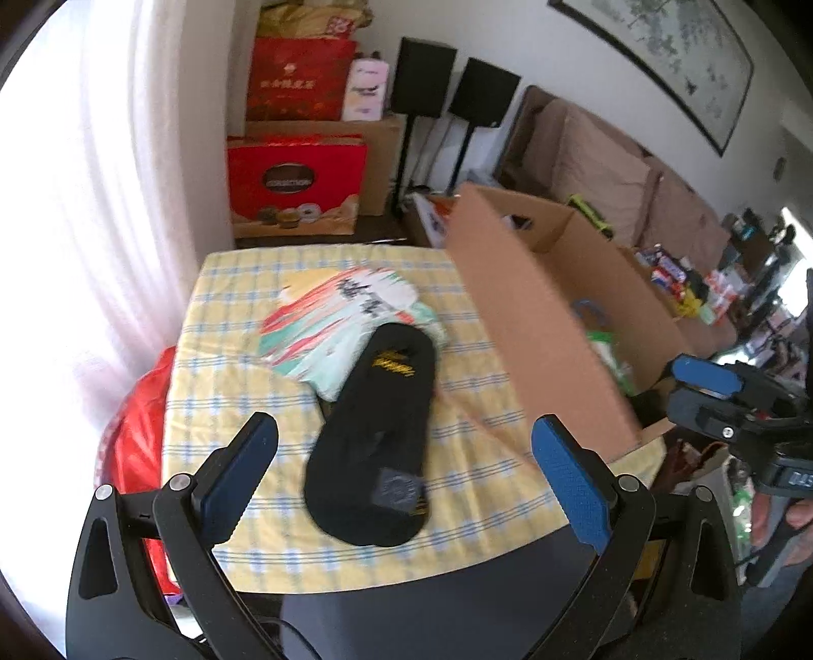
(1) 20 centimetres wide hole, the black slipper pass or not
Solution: Yes.
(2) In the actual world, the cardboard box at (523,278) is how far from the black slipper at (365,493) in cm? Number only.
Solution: 25.3
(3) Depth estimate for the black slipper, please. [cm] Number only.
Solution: 22.1
